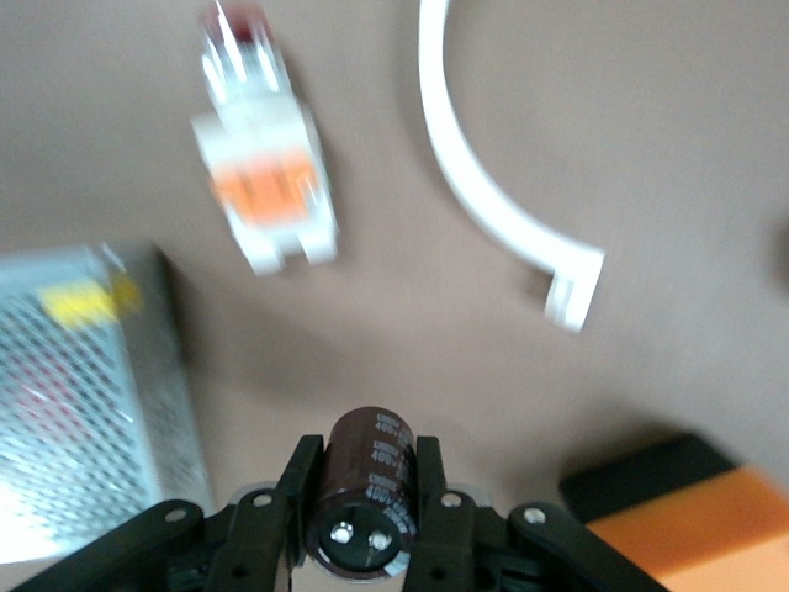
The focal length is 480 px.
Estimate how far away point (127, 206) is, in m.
0.193
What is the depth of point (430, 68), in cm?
15.8
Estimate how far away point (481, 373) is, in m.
0.207
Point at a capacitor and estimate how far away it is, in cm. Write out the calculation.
Location: (363, 523)
Edge pixels: (319, 483), (414, 505)
Size in pixels = sqrt((414 - 319)^2 + (505 - 483)^2) = 98 px
Physical size ≈ 2.7 cm
Distance = focal length * physical size / size in pixels = 480 * 2.7 / 98 = 13.2 cm
